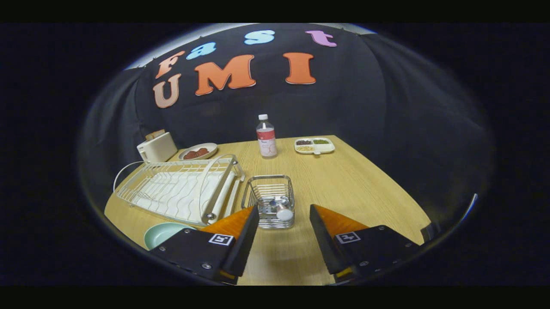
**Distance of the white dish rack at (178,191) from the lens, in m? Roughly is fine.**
roughly 0.33 m

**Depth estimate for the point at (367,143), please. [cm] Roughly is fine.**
roughly 70 cm

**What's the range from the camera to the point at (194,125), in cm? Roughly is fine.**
roughly 65 cm

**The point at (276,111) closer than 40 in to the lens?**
yes

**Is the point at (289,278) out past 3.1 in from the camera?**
yes

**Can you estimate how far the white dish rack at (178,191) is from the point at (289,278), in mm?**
roughly 381 mm

